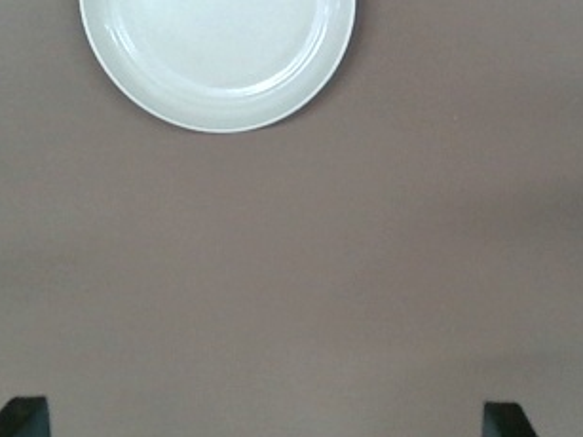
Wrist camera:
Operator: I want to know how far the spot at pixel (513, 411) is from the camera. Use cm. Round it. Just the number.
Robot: 14
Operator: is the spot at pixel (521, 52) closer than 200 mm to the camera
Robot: Nope.
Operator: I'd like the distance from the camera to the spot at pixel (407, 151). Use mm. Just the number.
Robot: 578
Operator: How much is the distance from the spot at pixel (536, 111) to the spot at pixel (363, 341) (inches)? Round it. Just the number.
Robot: 9
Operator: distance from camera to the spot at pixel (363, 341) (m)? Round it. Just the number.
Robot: 0.64
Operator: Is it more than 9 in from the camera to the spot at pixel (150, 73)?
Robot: Yep.
